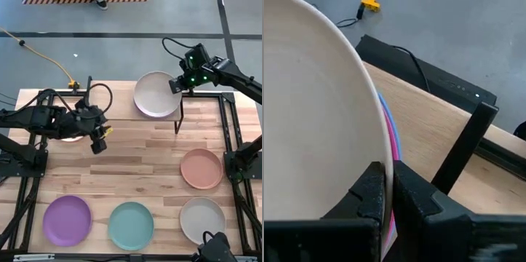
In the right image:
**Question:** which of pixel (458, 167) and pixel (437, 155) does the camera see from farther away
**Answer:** pixel (437, 155)

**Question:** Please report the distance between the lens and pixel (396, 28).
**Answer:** about 52.6 in

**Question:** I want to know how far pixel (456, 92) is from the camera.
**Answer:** about 28.1 in

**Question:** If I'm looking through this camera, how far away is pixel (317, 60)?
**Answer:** about 5.4 in

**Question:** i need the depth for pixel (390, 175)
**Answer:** about 3.7 in

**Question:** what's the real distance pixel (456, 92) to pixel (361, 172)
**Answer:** about 24.8 in

